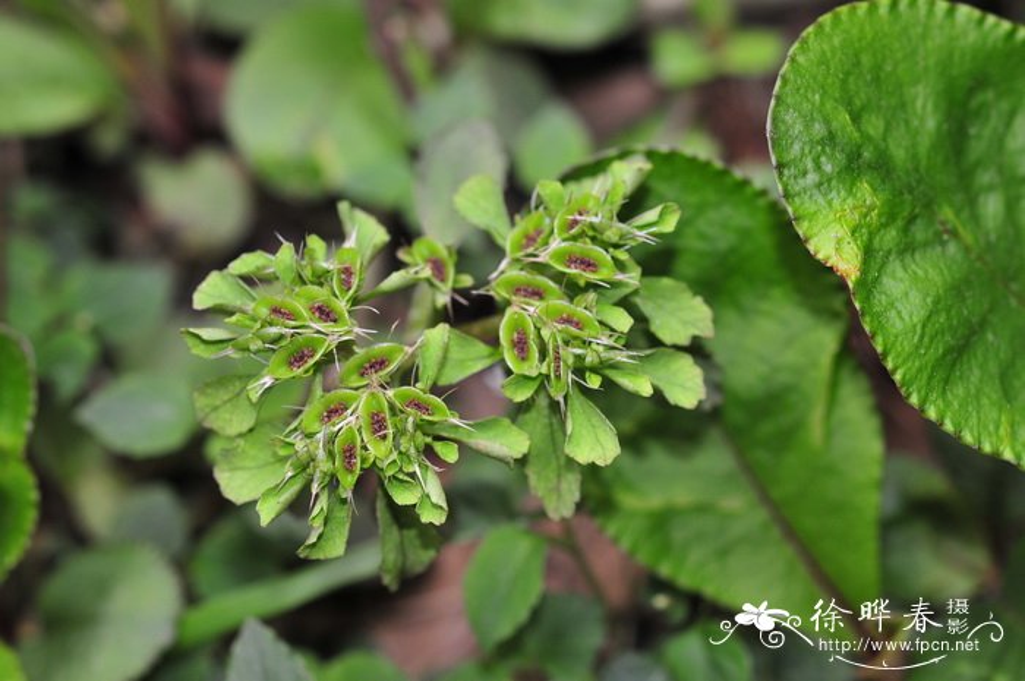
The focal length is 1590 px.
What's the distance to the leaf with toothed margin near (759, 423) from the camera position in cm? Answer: 15.1cm
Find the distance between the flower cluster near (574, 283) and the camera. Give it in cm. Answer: 12.8cm
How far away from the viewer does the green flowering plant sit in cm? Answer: 12.7cm
